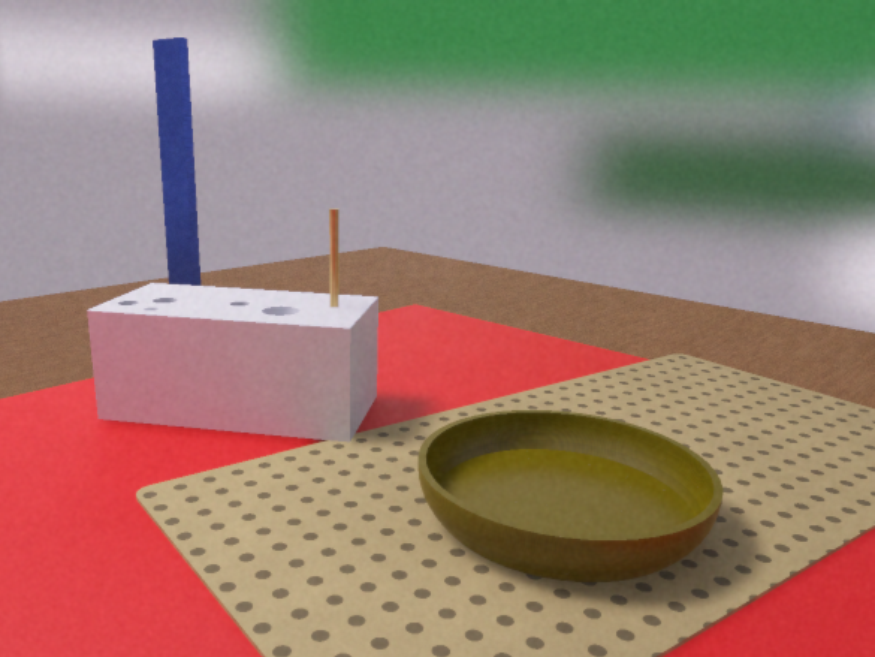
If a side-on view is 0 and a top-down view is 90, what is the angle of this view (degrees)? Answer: 15°
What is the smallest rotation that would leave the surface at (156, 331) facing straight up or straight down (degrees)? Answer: 90°
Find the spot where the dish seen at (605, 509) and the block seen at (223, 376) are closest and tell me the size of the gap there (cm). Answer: 7 centimeters
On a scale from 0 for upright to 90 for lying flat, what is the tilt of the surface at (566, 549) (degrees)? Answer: 7°
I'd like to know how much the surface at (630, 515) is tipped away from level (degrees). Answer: 0°
